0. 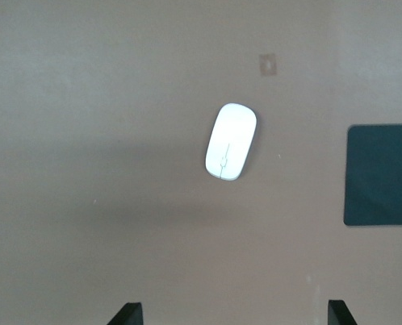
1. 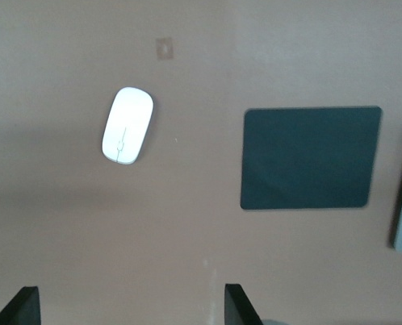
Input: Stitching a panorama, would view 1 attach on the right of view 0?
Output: yes
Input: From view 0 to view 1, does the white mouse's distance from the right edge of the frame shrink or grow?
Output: grow
